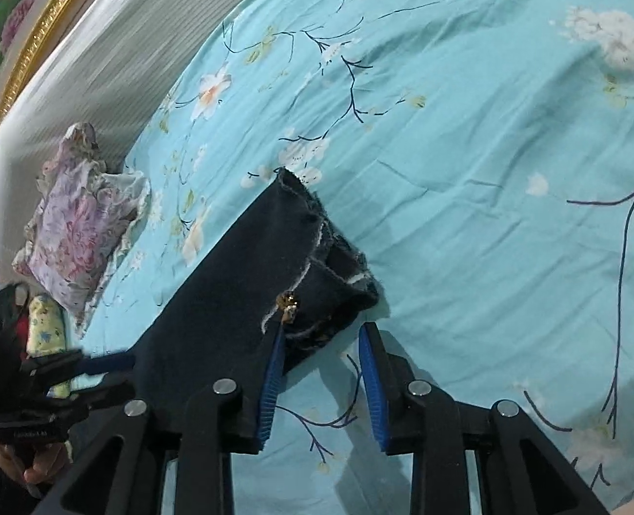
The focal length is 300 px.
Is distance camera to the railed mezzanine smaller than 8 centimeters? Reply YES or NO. The camera can't see the railed mezzanine from here.
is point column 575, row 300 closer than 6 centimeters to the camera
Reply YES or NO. NO
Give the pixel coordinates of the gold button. column 288, row 307
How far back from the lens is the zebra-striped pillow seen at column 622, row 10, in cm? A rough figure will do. I can't see the zebra-striped pillow here.
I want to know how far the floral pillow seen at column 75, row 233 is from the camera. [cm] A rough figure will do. 45 centimeters
